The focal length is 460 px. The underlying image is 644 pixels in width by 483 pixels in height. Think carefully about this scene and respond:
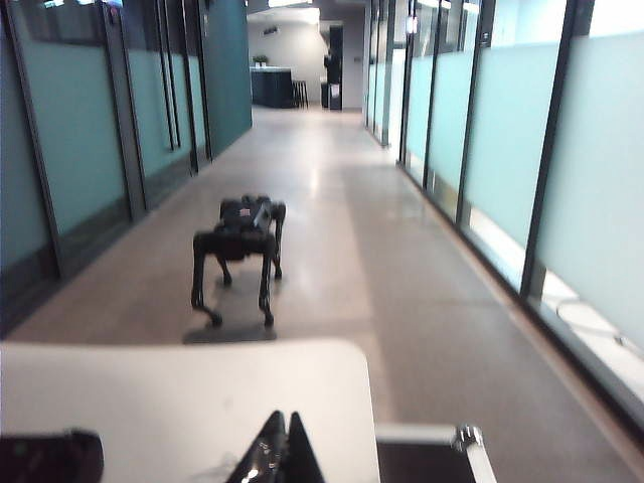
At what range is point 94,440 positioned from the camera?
42.0cm

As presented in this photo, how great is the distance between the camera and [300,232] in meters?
3.219

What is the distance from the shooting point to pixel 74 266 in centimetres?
250.4

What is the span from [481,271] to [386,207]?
1304 millimetres

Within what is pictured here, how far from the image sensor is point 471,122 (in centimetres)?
294.8

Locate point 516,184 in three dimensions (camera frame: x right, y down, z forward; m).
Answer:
(0.950, -0.279, 2.310)

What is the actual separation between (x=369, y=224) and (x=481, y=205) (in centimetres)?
87.5

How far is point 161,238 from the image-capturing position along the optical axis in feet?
10.013

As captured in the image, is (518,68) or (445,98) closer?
(518,68)

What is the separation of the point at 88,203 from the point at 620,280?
2.625m

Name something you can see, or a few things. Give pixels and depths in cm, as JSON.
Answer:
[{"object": "case", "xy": [433, 454], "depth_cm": 68.4}, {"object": "remote control", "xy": [45, 458], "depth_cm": 40.3}]

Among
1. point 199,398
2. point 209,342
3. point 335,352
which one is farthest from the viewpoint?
point 209,342

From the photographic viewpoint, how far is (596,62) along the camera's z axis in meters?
1.633

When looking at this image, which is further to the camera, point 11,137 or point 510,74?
point 510,74

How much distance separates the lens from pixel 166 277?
2511 millimetres

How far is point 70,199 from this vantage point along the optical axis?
245.8 centimetres

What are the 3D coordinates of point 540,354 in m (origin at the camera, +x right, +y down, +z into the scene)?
(0.865, 0.465, 1.868)

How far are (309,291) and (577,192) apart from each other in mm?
1289
